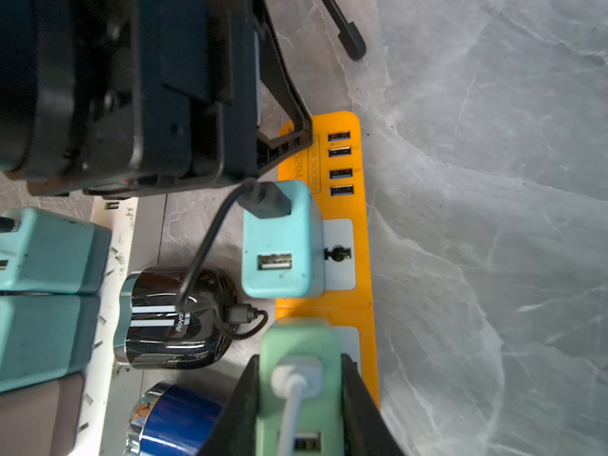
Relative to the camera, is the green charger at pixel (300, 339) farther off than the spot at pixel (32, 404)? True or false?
False

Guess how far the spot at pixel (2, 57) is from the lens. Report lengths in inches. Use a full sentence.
Relative to the camera, the spot at pixel (2, 57) sits at a depth of 2.1in.

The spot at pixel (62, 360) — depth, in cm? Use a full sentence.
The distance from the camera to the spot at pixel (62, 360) is 14.1cm.

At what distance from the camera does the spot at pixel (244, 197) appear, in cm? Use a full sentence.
The range from the camera to the spot at pixel (244, 197) is 8.2cm.

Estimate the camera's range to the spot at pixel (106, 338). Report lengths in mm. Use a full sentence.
The camera is separated from the spot at pixel (106, 338) by 157mm.

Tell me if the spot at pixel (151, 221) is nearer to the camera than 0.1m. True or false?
False

